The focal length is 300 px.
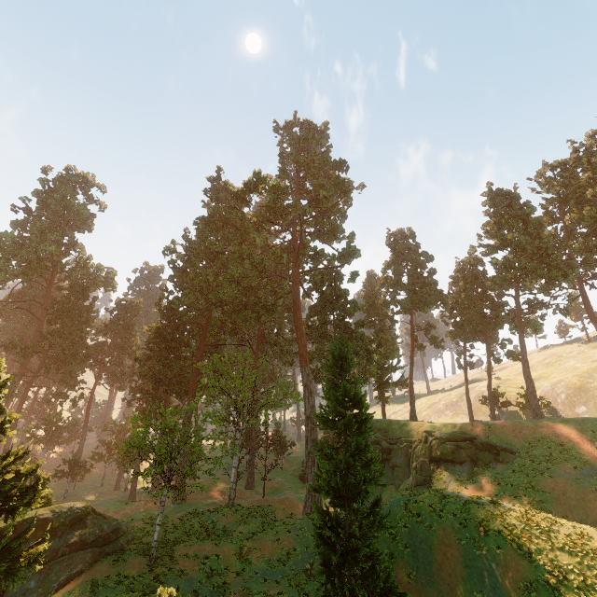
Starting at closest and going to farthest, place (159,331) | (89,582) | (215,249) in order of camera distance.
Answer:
(89,582) → (215,249) → (159,331)

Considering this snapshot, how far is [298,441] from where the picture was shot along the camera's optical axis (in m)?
70.2

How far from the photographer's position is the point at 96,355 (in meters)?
54.1

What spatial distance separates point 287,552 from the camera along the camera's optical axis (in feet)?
75.6

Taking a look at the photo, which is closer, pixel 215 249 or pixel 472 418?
pixel 215 249

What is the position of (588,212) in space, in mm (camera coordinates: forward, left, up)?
(37344, -36235, 10795)

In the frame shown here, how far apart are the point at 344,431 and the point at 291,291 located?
67.8 ft

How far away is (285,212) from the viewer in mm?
37656

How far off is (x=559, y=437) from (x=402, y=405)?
49.9m

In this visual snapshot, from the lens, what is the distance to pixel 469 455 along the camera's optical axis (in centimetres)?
2897

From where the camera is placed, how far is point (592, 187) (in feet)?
121

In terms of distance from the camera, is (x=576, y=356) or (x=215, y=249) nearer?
(x=215, y=249)

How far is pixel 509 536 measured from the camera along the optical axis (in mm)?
17078

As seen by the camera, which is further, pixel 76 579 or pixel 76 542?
pixel 76 542

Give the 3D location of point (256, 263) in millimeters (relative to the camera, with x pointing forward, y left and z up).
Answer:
(34875, 4959, 4087)

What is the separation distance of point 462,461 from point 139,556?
28670 mm

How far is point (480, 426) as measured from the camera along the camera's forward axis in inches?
1262

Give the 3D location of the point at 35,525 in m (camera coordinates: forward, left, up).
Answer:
(19.78, 17.40, -15.05)

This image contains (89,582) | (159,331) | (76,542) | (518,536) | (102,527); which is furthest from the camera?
(159,331)

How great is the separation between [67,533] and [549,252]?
170ft

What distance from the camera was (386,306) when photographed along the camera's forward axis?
46.0 meters

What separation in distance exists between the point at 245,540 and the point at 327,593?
1155 centimetres

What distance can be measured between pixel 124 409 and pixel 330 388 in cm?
7387
